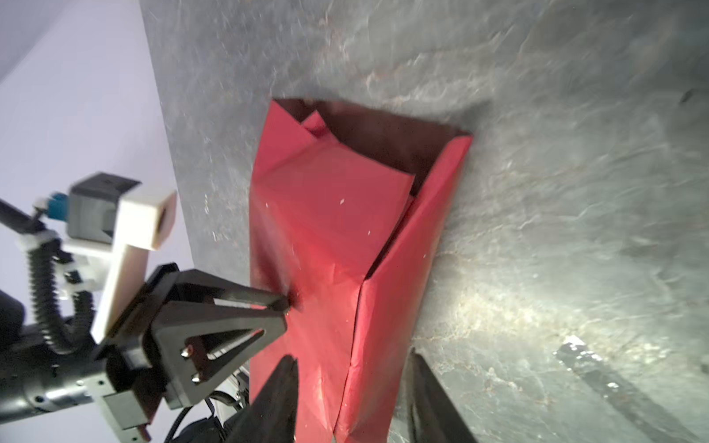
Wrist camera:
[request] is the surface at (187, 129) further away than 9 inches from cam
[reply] yep
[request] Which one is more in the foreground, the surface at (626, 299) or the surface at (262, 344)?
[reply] the surface at (626, 299)
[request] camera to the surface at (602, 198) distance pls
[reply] 5.8 inches
